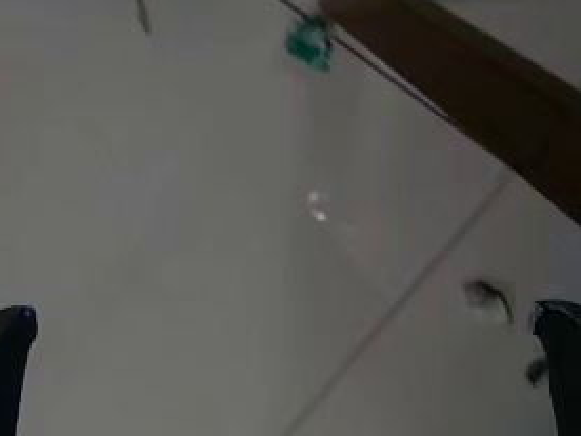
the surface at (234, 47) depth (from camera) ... 681 millimeters
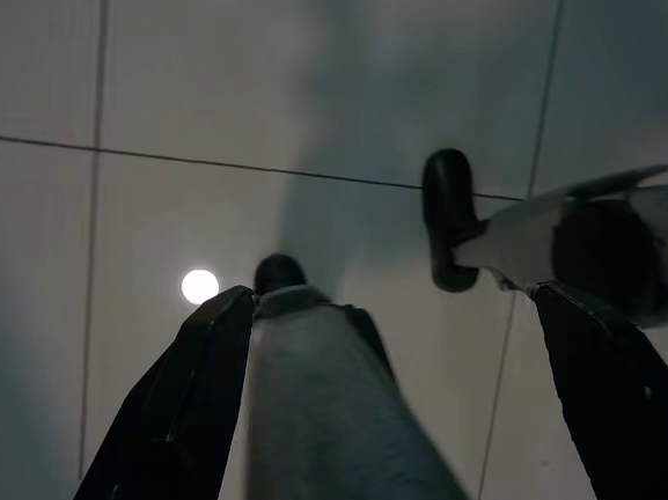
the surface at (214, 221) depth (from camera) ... 576 millimeters
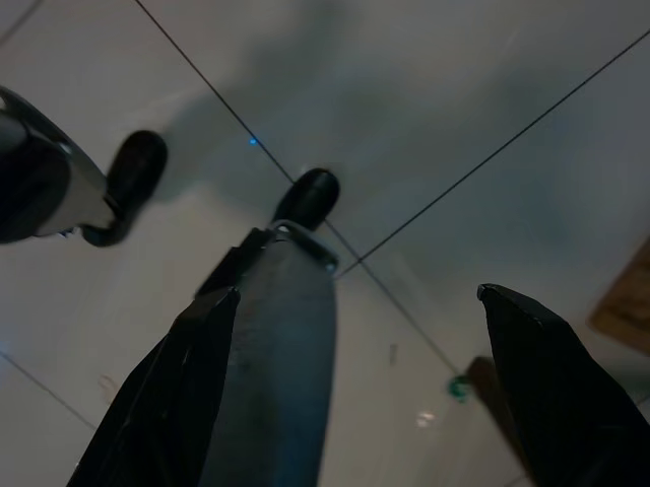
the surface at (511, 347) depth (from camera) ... 97 millimeters
